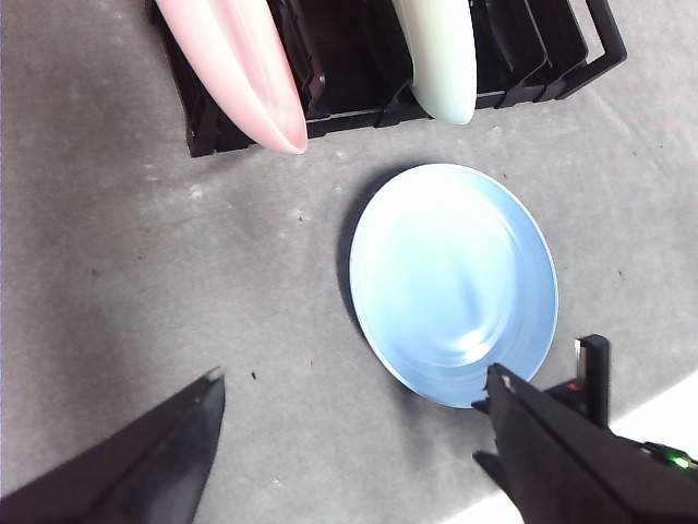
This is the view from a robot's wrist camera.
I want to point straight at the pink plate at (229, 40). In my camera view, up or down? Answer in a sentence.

In the gripper's camera frame, the direction toward the pink plate at (229, 40) is up.

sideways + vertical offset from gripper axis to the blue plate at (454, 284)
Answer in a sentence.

To center the blue plate at (454, 284) on the tool axis, the gripper moves 8.3 cm to the right and 9.6 cm down.

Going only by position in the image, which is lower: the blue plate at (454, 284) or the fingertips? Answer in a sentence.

In the image, the fingertips appear lower than the blue plate at (454, 284).

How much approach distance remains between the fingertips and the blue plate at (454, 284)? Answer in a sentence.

The forward offset of the blue plate at (454, 284) from the gripper's fingertips along the approach axis is 28.9 cm.

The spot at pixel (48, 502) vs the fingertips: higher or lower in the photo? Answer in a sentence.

In the photo, the spot at pixel (48, 502) appears lower than the fingertips.

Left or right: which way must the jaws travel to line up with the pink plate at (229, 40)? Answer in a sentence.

Relative to the end effector, the pink plate at (229, 40) falls on the left.

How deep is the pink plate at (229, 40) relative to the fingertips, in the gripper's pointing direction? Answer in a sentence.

The forward distance from the fingertips along the tool axis to the pink plate at (229, 40) is 14.6 cm.

